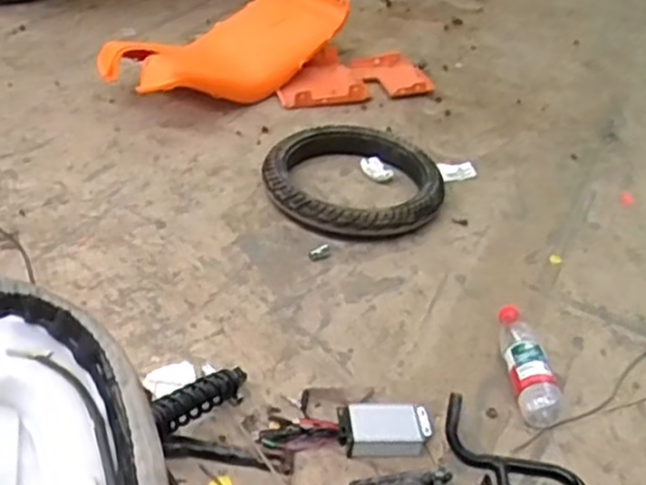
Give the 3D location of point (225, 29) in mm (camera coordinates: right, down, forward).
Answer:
(-226, -491, 1672)

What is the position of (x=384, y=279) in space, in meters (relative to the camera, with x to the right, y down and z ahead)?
(0.107, 0.065, 1.254)

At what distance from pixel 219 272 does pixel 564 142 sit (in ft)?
2.55

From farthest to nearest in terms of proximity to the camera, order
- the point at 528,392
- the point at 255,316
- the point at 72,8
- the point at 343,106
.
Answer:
the point at 72,8 → the point at 343,106 → the point at 255,316 → the point at 528,392

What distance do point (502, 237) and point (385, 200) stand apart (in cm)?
24.1

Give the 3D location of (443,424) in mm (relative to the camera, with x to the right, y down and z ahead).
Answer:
(168, 254, 1006)

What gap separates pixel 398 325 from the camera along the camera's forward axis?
3.846ft

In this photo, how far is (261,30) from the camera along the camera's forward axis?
1.68 meters

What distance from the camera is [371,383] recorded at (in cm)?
108.9

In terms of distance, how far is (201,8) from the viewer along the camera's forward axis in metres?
2.00

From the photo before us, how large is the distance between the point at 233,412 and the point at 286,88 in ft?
2.88

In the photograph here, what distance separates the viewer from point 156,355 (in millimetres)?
1082

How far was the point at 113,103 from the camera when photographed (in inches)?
62.78

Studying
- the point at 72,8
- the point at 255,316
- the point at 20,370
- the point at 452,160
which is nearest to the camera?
the point at 20,370

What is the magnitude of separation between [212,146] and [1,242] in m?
0.47

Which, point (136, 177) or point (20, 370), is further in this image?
point (136, 177)

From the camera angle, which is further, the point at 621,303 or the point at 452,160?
the point at 452,160

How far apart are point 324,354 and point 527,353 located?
30.5 centimetres

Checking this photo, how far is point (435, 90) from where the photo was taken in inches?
66.57

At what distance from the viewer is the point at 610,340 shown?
45.43 inches

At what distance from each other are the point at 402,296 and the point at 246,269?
0.889ft

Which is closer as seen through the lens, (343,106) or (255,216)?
(255,216)

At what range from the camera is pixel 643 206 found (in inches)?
53.61
